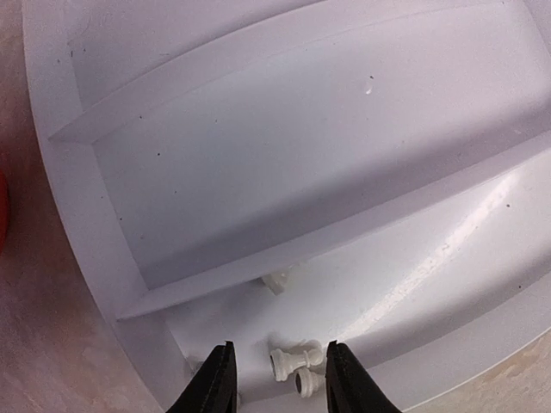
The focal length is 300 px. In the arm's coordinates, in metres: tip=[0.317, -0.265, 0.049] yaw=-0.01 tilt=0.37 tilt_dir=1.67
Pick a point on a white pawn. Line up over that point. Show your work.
White pawn: at (286, 363)
Where the gripper would land: (283, 310)
Offset right in the picture: about 0.001 m
Offset up in the picture: about -0.027 m
Picture right, in the arm's axes = (cos(yaw), sin(yaw)) = (cos(-0.01), sin(-0.01)) = (1.000, -0.010)
Picture up, in the arm's axes = (-sin(yaw), cos(yaw)) = (0.010, 1.000)
Move = offset right * picture right + offset up * picture up = 0.001 * (1.000, -0.010) + (-0.027) * (0.010, 1.000) = (0.001, -0.027) m
Goal = tip + move = (0.317, -0.265) + (0.001, -0.027) = (0.318, -0.292) m
Length of the move = sqrt(0.001^2 + (-0.027)^2) = 0.027 m
Lined up before the move (within 0.02 m)? 0.027 >= 0.02, so no
